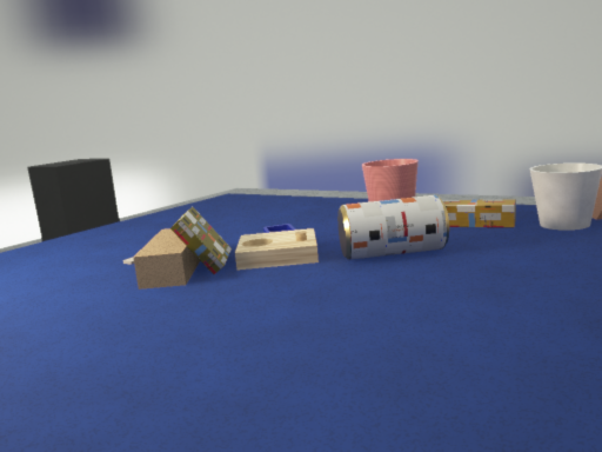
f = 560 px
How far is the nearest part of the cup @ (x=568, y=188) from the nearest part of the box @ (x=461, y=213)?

0.026 metres

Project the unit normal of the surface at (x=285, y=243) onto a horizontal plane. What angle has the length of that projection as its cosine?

89 deg

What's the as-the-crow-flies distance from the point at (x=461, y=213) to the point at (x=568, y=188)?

0.139 metres

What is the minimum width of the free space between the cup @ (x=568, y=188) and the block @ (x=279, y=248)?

0.294 metres

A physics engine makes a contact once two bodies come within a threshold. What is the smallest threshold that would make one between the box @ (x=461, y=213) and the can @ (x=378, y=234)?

0.080 metres

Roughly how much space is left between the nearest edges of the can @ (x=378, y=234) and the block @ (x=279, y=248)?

0.029 metres

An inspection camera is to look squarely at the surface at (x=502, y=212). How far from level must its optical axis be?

0 deg

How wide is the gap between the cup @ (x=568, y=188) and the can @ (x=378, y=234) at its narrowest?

0.143 metres

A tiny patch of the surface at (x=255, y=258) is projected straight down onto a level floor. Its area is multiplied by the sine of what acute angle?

0 deg

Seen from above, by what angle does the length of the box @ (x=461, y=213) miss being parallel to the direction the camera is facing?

65 deg

